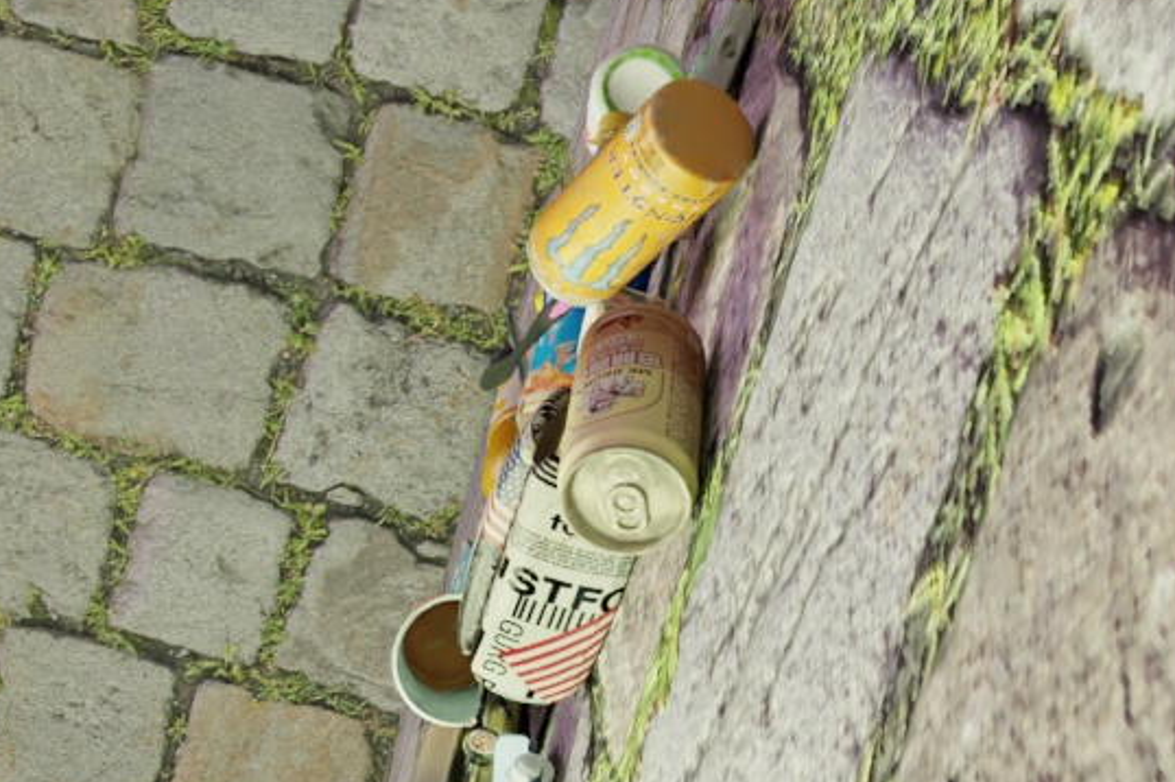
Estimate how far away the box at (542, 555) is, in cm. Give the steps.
Endpoints: (566, 394), (478, 681)
Real span: about 15.0 cm
Span in pixels = sqrt((566 - 478)^2 + (681 - 394)^2) = 300 px
Focal length: about 2000 px
Distance from the camera = focal length * real span / span in pixels = 2000 * 15.0 / 300 = 100.0 cm
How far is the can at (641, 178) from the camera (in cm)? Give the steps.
Endpoints: (543, 289), (733, 99)
Real span: about 13.4 cm
Span in pixels = sqrt((733 - 543)^2 + (289 - 99)^2) = 269 px
Distance from the camera = focal length * real span / span in pixels = 2000 * 13.4 / 269 = 99.6 cm
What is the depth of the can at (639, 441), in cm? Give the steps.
Endpoints: (658, 301), (617, 552)
Real span: about 11.0 cm
Span in pixels = sqrt((658 - 617)^2 + (552 - 301)^2) = 254 px
Distance from the camera = focal length * real span / span in pixels = 2000 * 11.0 / 254 = 86.6 cm
